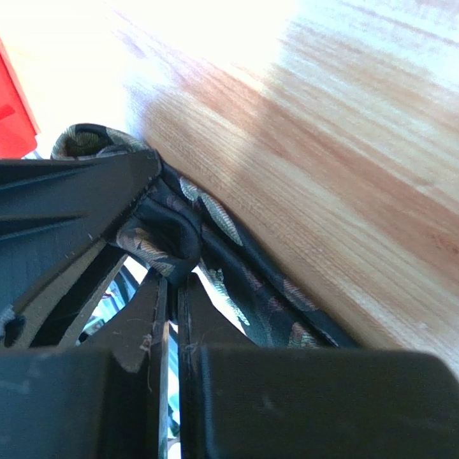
Left/right offset of the fabric at [181, 233] with respect to the end effector?
Answer: 2 mm right.
how far do the fingers have to go forward to get to the fabric at [181, 233]
Answer: 6 mm.
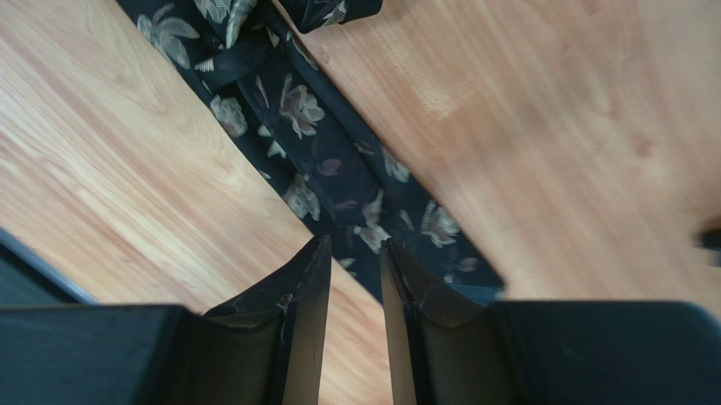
Left/right offset of the fabric at [349, 189] with respect to the end effector?
Answer: 3 mm left.
how far do the fingers have to go forward to get to the fabric at [349, 189]
Answer: 62 mm.
